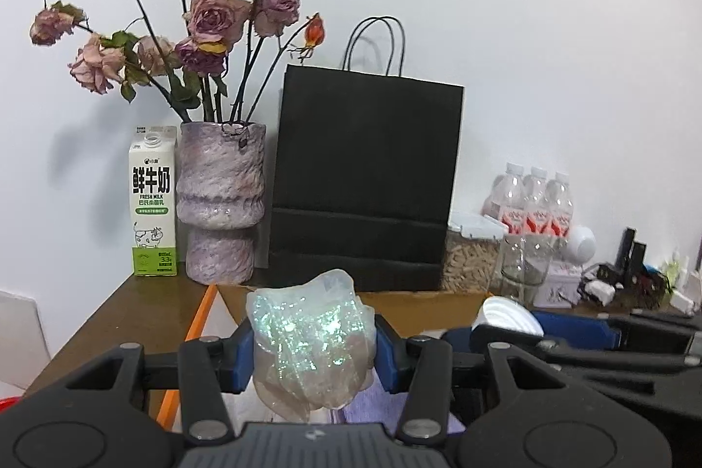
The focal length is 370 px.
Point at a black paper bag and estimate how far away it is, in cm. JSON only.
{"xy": [366, 154], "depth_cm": 49.8}
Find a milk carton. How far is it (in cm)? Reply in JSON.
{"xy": [152, 152], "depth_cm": 49.9}
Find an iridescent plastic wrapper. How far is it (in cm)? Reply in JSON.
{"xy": [315, 333], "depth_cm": 12.4}
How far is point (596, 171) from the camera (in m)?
0.62
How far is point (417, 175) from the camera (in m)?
0.50
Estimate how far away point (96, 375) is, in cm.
7.7
